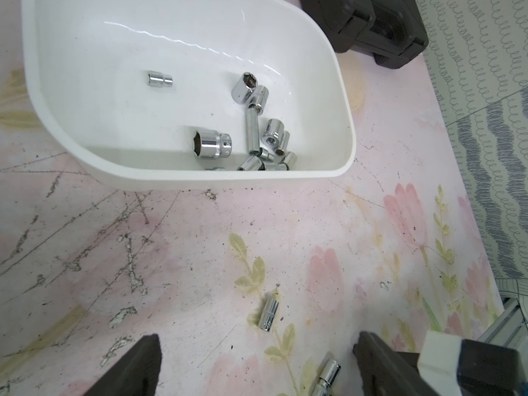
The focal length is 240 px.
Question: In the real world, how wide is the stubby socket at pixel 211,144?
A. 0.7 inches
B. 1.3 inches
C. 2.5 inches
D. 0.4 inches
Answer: B

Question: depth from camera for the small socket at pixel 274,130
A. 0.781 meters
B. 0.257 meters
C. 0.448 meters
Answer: B

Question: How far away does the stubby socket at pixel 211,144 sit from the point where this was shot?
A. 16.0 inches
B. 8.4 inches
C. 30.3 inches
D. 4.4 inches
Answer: B

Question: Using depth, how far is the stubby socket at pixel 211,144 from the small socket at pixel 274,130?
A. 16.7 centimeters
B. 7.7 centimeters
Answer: B

